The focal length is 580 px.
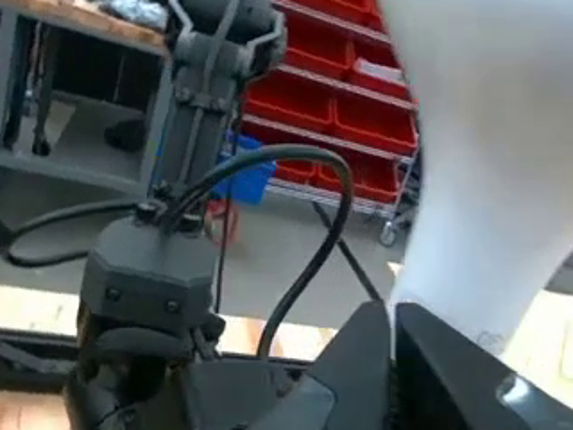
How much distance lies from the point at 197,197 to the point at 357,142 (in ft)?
9.565

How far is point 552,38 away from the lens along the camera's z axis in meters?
0.094

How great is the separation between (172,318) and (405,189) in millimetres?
3214

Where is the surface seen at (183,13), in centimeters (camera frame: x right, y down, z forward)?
(-7.5, -14.9, 43.7)

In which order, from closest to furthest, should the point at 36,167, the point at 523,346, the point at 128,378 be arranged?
the point at 128,378
the point at 523,346
the point at 36,167

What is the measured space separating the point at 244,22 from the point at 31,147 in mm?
2122

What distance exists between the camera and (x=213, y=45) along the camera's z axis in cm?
40.0

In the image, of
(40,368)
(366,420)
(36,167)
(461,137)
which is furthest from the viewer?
(36,167)

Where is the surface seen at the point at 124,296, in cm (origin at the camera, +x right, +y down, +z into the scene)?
(-8.3, 4.2, 30.7)

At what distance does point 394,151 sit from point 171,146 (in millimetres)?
2975

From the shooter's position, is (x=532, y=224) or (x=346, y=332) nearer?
(x=346, y=332)

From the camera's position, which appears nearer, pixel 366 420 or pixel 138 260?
pixel 366 420

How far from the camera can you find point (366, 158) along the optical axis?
330.3 cm

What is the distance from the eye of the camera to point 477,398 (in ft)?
0.216

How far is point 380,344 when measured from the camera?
83 mm

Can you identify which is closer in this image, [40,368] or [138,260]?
[138,260]

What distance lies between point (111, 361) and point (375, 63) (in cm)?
296.6

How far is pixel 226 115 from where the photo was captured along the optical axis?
0.400 meters

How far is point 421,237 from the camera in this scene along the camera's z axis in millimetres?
136

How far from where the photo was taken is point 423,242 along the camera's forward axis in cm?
13.5

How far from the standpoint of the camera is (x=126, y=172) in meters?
2.431

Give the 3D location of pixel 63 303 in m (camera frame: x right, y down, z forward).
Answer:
(-0.248, 0.100, 0.668)

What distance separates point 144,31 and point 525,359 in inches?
66.06
